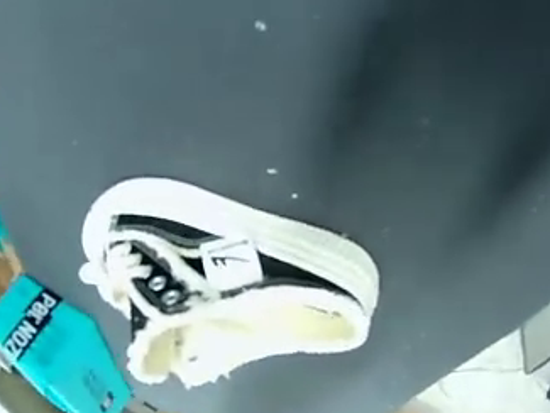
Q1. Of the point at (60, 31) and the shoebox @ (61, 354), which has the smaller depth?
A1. point at (60, 31)

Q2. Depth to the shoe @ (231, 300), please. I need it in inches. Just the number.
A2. 8.0

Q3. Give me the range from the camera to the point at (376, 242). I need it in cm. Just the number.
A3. 23.1

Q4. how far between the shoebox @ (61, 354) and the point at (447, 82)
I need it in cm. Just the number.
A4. 62.4

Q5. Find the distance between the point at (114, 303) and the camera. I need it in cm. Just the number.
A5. 25.1

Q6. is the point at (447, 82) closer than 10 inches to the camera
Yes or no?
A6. Yes.

